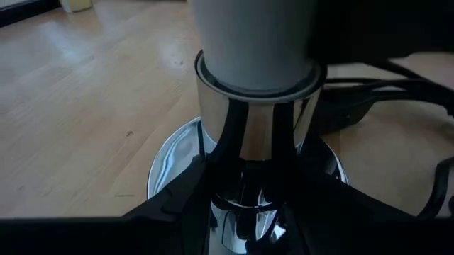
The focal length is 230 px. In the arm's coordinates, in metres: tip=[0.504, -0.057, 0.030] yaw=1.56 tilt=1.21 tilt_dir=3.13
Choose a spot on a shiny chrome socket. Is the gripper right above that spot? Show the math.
Shiny chrome socket: at (247, 134)
Going straight down, the gripper lands at: (245, 202)
Offset right in the picture ≈ -0.005 m
Offset up in the picture ≈ -0.016 m, after correcting for the viewing angle (in raw pixels, the point is above the landing spot)
Picture right, in the arm's axes = (cos(yaw), sin(yaw)) = (cos(1.56), sin(1.56)) = (0.011, 1.000)
Picture up, in the arm's axes = (-sin(yaw), cos(yaw)) = (-1.000, 0.011)
Move = offset right * picture right + offset up * picture up = -0.005 * (0.011, 1.000) + (-0.016) * (-1.000, 0.011) = (0.016, -0.005) m
New position = tip + move = (0.504, -0.057) + (0.016, -0.005) = (0.520, -0.062) m
Distance to move = sqrt(0.016^2 + (-0.005)^2) = 0.017 m
Lined up (within 0.02 m)? 0.017 < 0.02, so yes
